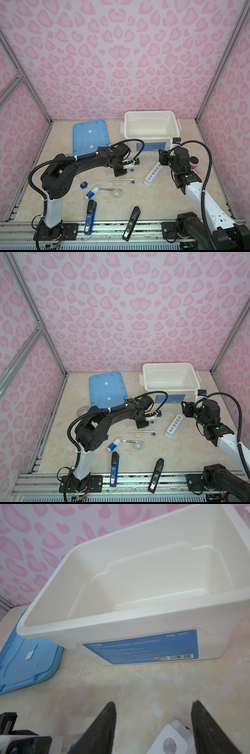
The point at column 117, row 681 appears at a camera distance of 31 cm.
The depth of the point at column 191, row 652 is 22 cm.
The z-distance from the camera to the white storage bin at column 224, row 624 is 15 cm.
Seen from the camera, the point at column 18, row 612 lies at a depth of 73 cm.
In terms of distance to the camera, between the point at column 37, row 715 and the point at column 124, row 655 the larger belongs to the point at column 37, row 715.
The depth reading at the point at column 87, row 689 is 34 cm.
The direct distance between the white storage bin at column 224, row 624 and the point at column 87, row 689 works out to 30 cm.
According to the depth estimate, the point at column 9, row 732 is 23 cm from the camera.
